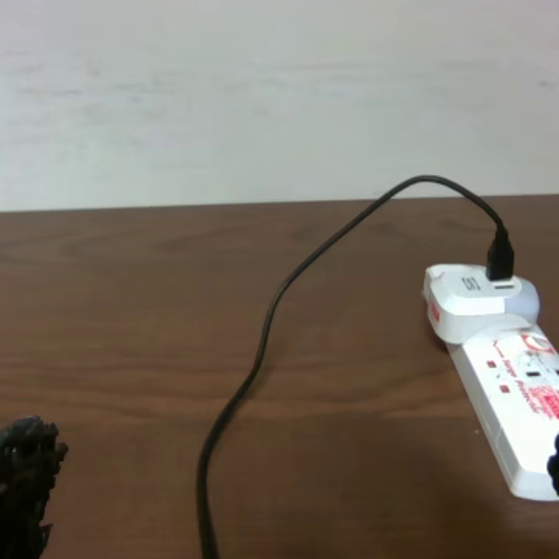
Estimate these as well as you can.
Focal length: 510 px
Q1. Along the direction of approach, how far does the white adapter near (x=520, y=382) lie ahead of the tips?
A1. 18 cm

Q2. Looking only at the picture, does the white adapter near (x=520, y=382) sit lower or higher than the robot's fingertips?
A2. higher

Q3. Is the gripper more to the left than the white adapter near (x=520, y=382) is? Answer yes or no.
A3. yes

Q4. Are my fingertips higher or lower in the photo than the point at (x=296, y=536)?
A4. higher

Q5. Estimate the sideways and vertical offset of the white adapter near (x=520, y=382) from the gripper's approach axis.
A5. right 14 cm; down 11 cm

